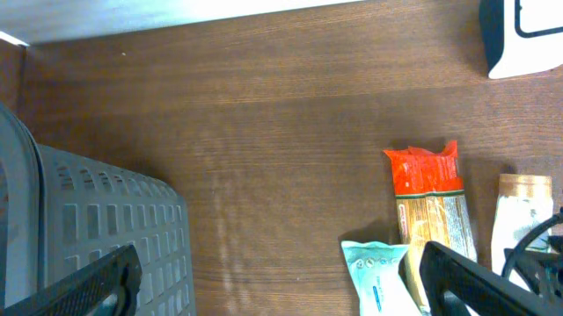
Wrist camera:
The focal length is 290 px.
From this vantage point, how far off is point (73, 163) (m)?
0.240 m

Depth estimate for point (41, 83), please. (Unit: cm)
52.4 cm

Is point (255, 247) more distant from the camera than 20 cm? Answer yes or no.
yes

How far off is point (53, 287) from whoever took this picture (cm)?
6.5 cm

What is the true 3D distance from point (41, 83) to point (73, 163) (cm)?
41.7 cm

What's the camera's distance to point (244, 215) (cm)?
42.6 cm

